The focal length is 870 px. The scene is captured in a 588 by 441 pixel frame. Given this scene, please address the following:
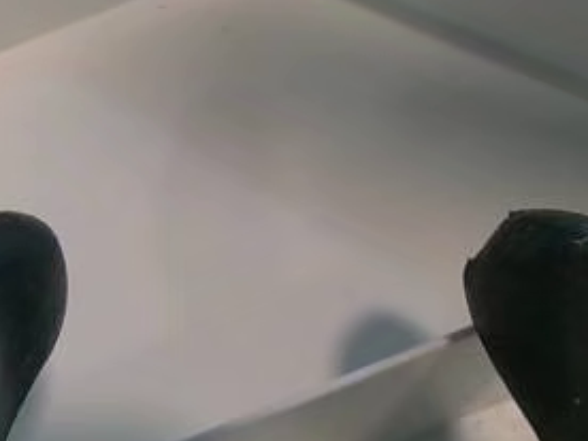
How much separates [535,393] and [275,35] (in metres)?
0.100

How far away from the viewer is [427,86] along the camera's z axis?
15.9 cm

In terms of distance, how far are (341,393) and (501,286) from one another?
2.6 cm

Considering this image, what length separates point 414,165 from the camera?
0.490 ft

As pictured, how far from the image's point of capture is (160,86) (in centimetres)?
17.1

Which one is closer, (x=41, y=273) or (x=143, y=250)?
(x=41, y=273)

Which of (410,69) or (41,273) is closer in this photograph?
(41,273)

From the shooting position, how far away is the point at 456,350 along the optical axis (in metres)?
0.113

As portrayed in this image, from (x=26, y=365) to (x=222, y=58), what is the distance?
0.095 m

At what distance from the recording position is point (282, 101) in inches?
6.29

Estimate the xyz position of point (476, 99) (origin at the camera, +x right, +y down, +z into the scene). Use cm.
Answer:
(3.3, -2.2, 15.7)

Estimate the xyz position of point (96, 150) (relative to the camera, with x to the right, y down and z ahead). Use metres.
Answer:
(-0.039, -0.014, 0.163)

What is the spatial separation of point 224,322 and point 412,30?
7.1cm

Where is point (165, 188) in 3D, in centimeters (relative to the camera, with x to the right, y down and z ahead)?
(-2.4, -0.6, 15.6)

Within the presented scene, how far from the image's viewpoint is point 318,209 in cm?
14.8

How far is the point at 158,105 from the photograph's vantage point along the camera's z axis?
16.8 cm

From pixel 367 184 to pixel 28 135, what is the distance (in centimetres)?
6.9

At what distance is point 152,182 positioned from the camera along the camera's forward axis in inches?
6.21

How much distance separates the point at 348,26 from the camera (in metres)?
0.170
